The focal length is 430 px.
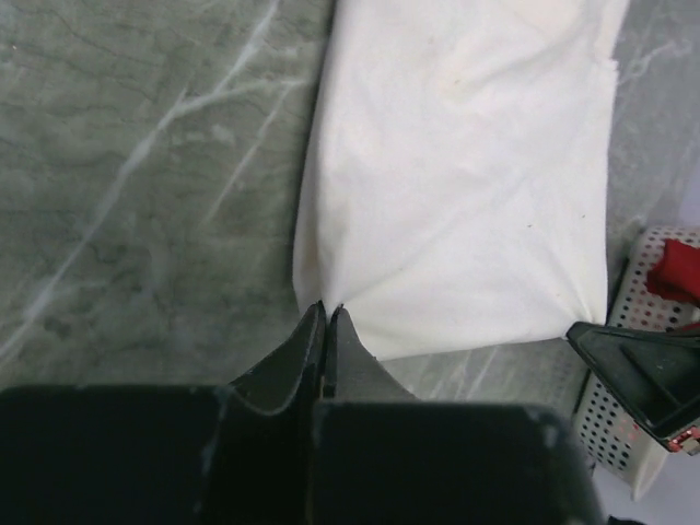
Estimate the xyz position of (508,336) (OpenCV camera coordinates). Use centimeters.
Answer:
(10.0, 4.4, 26.6)

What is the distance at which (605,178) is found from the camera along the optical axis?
0.34 m

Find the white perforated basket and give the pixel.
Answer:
[616, 406]

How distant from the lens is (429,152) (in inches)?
8.15

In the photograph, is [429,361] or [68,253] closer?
[68,253]

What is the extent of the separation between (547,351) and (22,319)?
41.8 centimetres

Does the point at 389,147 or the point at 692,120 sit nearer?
the point at 389,147

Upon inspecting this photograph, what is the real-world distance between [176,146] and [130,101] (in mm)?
18

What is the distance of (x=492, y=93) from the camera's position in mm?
231

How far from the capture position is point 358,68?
0.558 feet

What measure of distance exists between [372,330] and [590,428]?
1.521ft

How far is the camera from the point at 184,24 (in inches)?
5.05

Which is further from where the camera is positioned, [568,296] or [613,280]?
[613,280]

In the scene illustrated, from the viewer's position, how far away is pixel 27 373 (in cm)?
12.4

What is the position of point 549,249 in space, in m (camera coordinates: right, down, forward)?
(0.138, -0.011, 0.292)

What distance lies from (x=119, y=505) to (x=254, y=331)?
0.15m

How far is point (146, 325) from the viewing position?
0.14 meters

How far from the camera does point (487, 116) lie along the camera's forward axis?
233 millimetres
